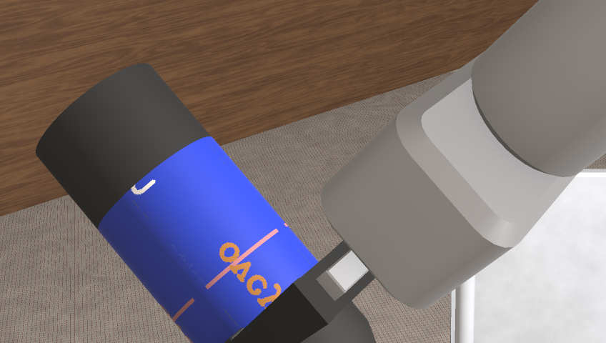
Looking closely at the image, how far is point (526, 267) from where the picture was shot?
1.355 metres

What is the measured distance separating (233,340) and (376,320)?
7.358 feet

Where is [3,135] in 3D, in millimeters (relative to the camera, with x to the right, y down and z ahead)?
(-1011, -122, 3175)

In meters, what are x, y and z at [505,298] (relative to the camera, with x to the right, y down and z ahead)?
(0.297, 0.186, 1.379)

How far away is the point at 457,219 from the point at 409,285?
0.029 metres

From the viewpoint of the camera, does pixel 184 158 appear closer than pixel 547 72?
No

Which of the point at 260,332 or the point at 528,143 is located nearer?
the point at 528,143

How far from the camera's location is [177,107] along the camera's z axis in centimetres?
37.8

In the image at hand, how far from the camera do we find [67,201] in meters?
3.343

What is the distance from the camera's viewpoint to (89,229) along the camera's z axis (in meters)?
3.130

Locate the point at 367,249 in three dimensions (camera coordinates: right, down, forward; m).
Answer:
(0.019, 0.023, 0.273)

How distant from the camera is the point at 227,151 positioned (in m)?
3.701

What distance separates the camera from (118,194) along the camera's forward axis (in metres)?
0.360

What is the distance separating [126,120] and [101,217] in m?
0.040

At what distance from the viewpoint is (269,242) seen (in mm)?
363

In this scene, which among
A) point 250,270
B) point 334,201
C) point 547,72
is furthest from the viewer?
point 250,270

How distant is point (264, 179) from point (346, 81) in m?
0.848

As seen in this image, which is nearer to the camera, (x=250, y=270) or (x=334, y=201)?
(x=334, y=201)

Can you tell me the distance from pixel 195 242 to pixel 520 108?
0.474 feet

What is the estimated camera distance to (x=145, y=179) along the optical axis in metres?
0.358

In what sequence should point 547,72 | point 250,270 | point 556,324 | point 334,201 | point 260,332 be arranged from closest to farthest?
1. point 547,72
2. point 334,201
3. point 260,332
4. point 250,270
5. point 556,324

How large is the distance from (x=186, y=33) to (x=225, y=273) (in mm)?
3230

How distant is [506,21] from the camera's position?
463.4 centimetres
